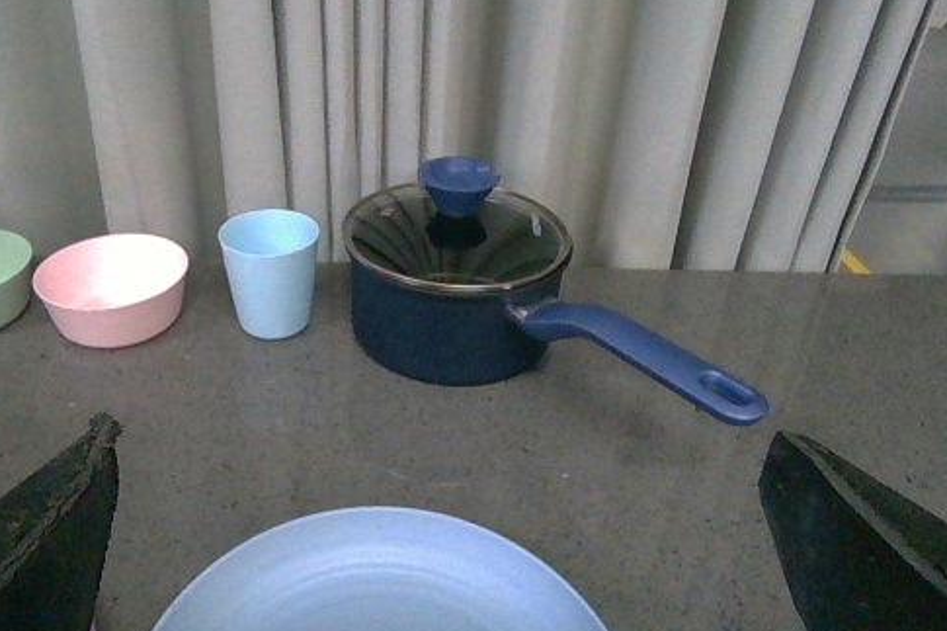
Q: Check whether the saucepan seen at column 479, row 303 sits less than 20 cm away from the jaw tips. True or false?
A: False
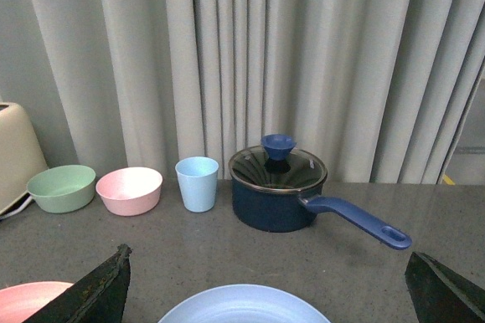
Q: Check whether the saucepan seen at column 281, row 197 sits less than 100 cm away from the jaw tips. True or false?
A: True
